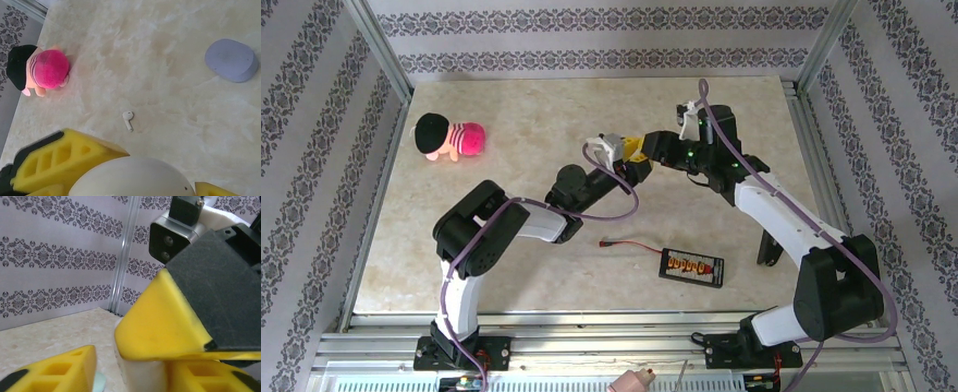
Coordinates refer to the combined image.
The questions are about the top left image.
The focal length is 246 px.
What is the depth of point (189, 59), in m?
0.34
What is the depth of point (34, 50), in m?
0.60
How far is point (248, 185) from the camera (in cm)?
24.8
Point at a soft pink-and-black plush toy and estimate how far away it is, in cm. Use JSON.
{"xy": [42, 69], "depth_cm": 52.6}
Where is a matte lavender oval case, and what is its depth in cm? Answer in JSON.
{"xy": [231, 59], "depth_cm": 27.2}
